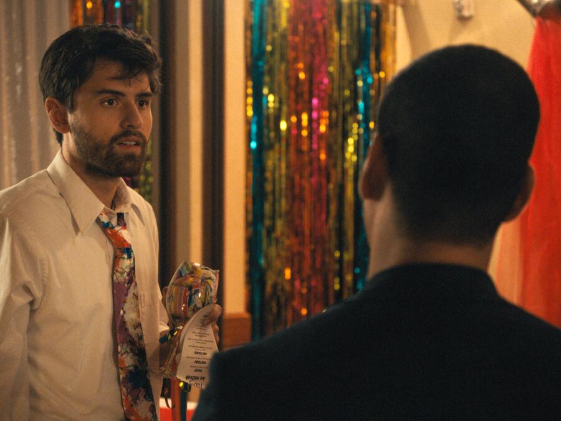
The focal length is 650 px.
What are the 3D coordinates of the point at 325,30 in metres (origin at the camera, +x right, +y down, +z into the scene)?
(0.21, -0.87, 3.16)

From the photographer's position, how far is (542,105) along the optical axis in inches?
89.3

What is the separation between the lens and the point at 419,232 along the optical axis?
60cm

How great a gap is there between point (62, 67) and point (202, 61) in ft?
4.56

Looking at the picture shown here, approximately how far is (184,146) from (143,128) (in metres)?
1.30

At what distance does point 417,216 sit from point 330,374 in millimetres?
166

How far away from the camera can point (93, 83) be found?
150cm

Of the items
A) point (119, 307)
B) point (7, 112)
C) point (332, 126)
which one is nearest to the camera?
point (119, 307)

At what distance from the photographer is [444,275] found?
22.7 inches

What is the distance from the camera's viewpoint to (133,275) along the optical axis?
148cm

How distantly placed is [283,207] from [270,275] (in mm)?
329

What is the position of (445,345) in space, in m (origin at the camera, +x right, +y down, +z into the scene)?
(0.14, 0.11, 0.54)

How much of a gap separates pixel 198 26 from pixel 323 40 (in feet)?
2.14

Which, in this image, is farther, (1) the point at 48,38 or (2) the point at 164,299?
(1) the point at 48,38

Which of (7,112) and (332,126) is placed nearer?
(7,112)

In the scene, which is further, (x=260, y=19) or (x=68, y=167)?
(x=260, y=19)

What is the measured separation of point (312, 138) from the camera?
123 inches

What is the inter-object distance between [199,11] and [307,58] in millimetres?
579

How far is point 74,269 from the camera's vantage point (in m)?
1.38

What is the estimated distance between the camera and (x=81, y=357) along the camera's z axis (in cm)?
134

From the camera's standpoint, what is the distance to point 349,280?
326 cm

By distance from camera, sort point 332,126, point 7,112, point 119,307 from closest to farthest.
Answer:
point 119,307 → point 7,112 → point 332,126

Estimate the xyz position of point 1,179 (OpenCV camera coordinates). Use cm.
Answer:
(-118, -13, 267)
